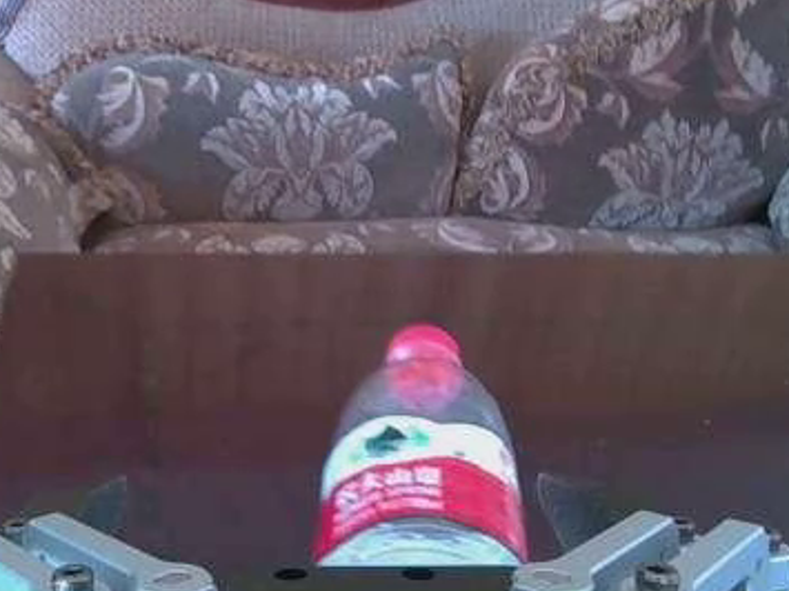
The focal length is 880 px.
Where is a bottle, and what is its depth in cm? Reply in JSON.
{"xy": [423, 476], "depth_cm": 26.6}
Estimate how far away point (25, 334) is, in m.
0.422
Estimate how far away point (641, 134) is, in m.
1.439
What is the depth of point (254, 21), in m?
1.523
